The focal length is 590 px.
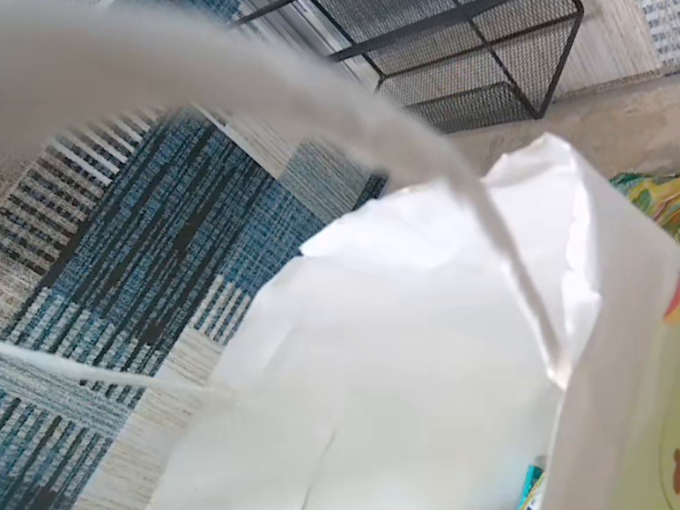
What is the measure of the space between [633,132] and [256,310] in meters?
0.445

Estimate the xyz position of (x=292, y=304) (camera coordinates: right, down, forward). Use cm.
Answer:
(-1.6, 1.9, 24.1)

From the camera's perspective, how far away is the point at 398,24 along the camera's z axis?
73.1cm

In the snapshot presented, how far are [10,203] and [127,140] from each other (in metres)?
0.130

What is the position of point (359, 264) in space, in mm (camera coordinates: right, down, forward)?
(10, 4, 238)

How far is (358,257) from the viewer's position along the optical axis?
0.778 feet

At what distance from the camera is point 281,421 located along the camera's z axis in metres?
0.245

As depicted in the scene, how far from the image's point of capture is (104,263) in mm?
756

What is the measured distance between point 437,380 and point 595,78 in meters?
0.505

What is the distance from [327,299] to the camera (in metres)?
0.242

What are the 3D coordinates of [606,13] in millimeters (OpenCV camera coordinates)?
(262, -223, 571)

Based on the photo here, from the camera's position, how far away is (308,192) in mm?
887

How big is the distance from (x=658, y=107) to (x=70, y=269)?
2.064 ft

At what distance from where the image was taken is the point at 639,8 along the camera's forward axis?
0.544m

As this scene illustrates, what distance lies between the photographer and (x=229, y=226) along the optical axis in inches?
32.54

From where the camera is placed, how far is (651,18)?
1.778 ft
